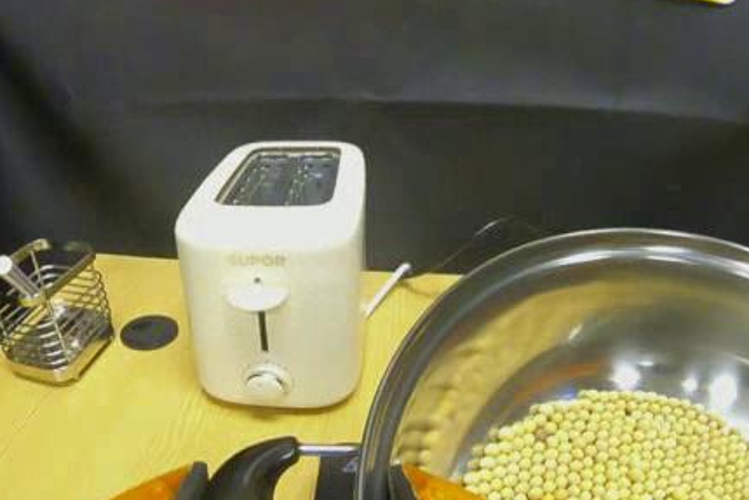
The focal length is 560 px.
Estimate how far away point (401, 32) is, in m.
0.619
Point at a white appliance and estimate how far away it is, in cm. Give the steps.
Location: (269, 230)
Opposite edges: (183, 274), (361, 274)
Apparent span = 361 − 183 = 178 px
Physical span ≈ 12.3 cm
Distance from the camera = focal length × physical span ÷ apparent span = 560 × 12.3 ÷ 178 = 38.7 cm
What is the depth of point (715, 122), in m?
0.612
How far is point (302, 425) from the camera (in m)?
0.406
